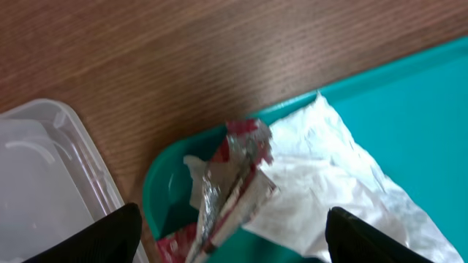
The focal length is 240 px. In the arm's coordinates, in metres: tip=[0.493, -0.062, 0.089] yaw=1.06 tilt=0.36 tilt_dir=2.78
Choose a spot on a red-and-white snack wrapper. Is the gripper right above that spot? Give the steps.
Red-and-white snack wrapper: pixel (234, 182)
Where the gripper would land: (235, 196)
Offset right in the image ≈ -0.001 m
Offset up in the image ≈ 0.005 m
Image right, in the arm's axes = (cos(yaw), sin(yaw)) = (cos(1.06), sin(1.06)) = (0.489, 0.872)
Image up, in the arm's axes = (-sin(yaw), cos(yaw)) = (-0.872, 0.489)
Move = offset right · image right + offset up · image up = -0.001 · (0.489, 0.872) + 0.005 · (-0.872, 0.489) = (-0.005, 0.002) m
Goal = tip + move = (0.493, -0.062) + (-0.005, 0.002) = (0.488, -0.060) m
Length of the move = √((-0.005)² + 0.002²) = 0.005 m
Lined up (within 0.02 m)? 0.005 < 0.02, so yes
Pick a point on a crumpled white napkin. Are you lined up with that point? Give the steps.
Crumpled white napkin: pixel (330, 182)
Where the gripper would land: (235, 196)
Offset right in the image ≈ 0.063 m
Offset up in the image ≈ -0.007 m, after correcting for the viewing angle (in raw pixels, the point is above the landing spot)
Image right, in the arm's axes = (cos(yaw), sin(yaw)) = (cos(1.06), sin(1.06)) = (0.489, 0.872)
Image up, in the arm's axes = (-sin(yaw), cos(yaw)) = (-0.872, 0.489)
Move = offset right · image right + offset up · image up = 0.063 · (0.489, 0.872) + (-0.007) · (-0.872, 0.489) = (0.037, 0.052) m
Goal = tip + move = (0.493, -0.062) + (0.037, 0.052) = (0.530, -0.010) m
Length of the move = √(0.037² + 0.052²) = 0.064 m
Lined up (within 0.02 m)? 0.064 ≥ 0.02, so no
